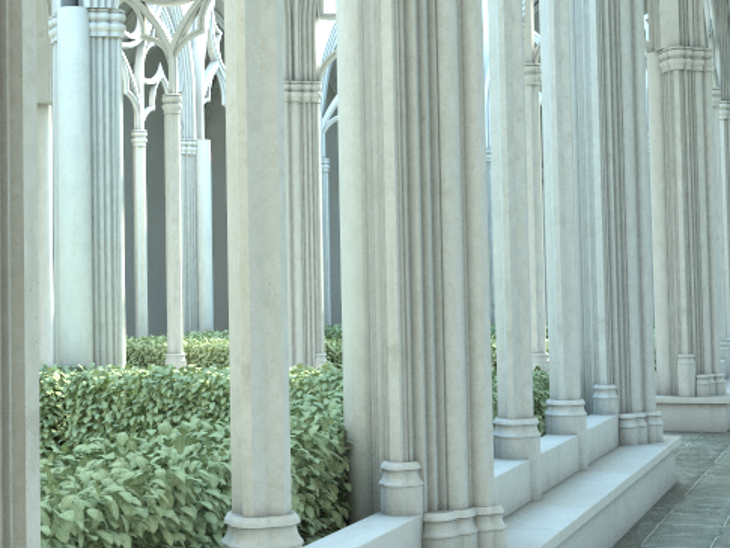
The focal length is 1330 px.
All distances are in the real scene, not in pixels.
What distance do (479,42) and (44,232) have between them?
12.5 m

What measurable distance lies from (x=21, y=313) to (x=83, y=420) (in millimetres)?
8205

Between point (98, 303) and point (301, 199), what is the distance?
474 cm

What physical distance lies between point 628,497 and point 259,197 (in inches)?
193

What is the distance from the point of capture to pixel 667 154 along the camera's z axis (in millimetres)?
14450

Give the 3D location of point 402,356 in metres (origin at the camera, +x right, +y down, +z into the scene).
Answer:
(0.16, 0.34, 5.60)

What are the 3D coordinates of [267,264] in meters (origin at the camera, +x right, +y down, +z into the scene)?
(-0.32, -0.03, 4.29)

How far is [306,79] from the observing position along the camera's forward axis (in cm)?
1605

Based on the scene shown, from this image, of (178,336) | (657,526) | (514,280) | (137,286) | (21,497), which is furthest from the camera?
(137,286)

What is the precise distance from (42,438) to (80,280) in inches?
58.0

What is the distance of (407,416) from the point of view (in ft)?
18.4

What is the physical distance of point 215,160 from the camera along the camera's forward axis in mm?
30634

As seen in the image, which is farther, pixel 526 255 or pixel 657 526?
pixel 657 526

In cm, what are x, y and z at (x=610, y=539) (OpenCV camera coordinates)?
(142, 154, 786)

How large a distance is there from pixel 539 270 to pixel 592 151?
520 cm

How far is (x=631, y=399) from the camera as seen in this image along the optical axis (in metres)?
10.0

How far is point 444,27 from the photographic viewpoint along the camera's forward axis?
572cm

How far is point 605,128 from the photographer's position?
9.97 m

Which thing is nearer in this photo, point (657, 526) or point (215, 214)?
point (657, 526)

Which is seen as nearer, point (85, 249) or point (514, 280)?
point (514, 280)

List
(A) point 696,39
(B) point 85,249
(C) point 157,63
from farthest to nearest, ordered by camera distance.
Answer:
(C) point 157,63
(A) point 696,39
(B) point 85,249

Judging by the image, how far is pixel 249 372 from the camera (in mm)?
4253

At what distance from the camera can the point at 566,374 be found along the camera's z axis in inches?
338
